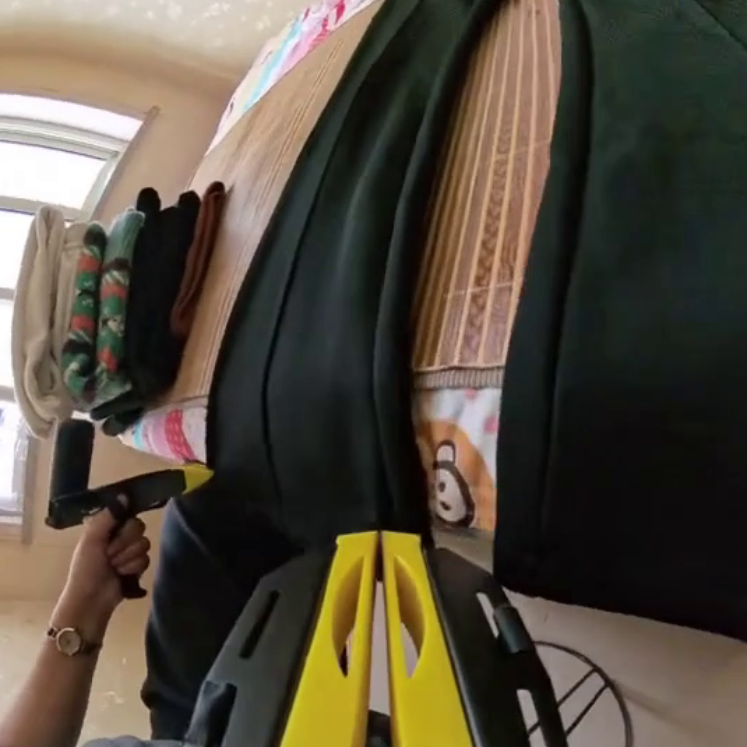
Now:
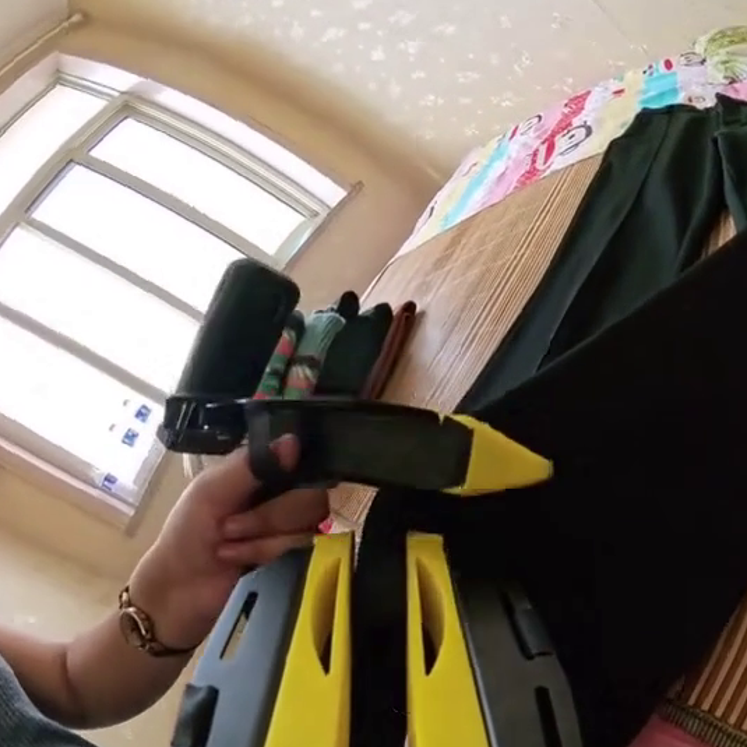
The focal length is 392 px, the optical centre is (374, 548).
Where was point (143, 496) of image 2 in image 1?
[24, 501]
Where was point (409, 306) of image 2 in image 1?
[216, 186]
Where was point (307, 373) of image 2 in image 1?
[117, 277]
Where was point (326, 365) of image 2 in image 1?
[134, 263]
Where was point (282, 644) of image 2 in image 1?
moved
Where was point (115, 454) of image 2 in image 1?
out of view
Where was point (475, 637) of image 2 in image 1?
moved
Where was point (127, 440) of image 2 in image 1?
out of view
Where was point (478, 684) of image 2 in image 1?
moved
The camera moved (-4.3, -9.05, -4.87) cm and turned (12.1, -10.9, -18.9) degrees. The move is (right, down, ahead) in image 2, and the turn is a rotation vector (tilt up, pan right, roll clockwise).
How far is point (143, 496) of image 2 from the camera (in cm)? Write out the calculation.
Same point in image 1: (24, 501)
Lens distortion: too large to triangulate
Depth ≈ 151.7 cm
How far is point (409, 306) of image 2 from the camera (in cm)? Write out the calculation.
Same point in image 1: (216, 186)
Lens distortion: too large to triangulate
Depth ≈ 71.6 cm
